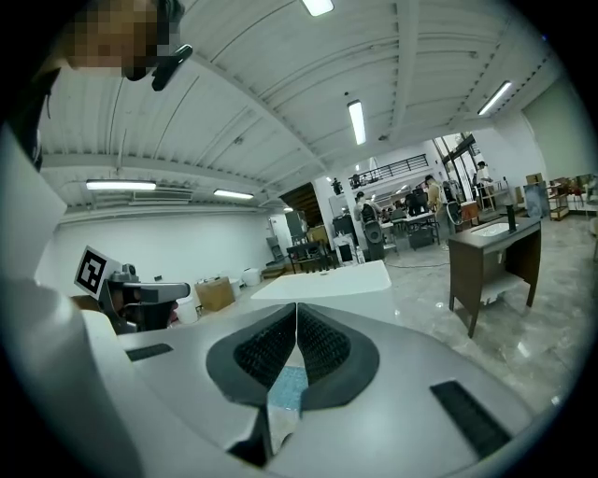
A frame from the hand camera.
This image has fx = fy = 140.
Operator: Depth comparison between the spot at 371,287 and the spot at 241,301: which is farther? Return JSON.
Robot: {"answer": "spot at 241,301"}
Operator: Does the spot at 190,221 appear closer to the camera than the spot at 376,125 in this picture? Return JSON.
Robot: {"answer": false}
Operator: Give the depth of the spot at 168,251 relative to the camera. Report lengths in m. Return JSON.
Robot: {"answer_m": 2.56}
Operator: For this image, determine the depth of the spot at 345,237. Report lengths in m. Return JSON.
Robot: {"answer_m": 3.33}
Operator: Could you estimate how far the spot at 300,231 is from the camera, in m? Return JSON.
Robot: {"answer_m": 4.50}
